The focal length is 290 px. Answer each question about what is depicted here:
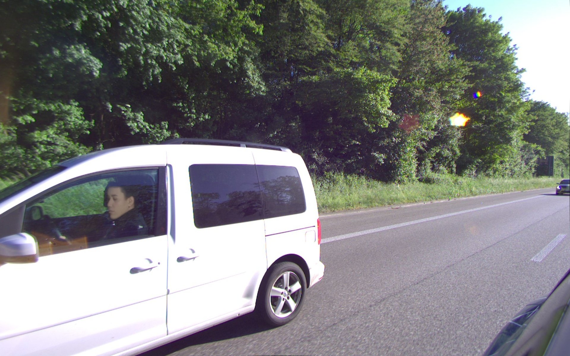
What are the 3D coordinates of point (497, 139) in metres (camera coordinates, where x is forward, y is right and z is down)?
(33.18, 24.35, -3.77)

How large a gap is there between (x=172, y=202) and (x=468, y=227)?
8.93 m

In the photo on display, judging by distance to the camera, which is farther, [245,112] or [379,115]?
[379,115]

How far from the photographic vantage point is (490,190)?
25.8 m

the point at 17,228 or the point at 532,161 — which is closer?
the point at 17,228

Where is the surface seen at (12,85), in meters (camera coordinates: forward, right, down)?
(8.56, -7.81, -2.49)

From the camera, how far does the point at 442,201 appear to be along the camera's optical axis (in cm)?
1694

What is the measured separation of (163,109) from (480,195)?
74.1 feet

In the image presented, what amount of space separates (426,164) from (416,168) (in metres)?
5.14

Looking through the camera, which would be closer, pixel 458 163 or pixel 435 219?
pixel 435 219

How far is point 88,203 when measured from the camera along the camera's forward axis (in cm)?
314

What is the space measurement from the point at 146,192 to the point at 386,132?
66.6 feet

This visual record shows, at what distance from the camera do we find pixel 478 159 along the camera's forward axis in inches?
1431

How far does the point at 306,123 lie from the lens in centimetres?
2124

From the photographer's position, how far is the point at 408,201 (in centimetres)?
1593

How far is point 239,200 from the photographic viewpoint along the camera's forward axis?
322 centimetres

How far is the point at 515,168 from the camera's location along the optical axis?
148 feet

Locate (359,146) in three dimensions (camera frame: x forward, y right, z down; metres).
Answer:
(18.98, 5.02, -1.76)

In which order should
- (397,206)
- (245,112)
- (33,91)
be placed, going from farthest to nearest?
(397,206), (245,112), (33,91)

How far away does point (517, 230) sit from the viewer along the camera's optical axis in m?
8.24

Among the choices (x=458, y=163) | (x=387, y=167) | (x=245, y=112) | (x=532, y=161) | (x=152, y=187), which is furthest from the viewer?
(x=532, y=161)

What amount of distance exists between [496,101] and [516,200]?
20.2 m

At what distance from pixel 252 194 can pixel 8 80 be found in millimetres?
9372
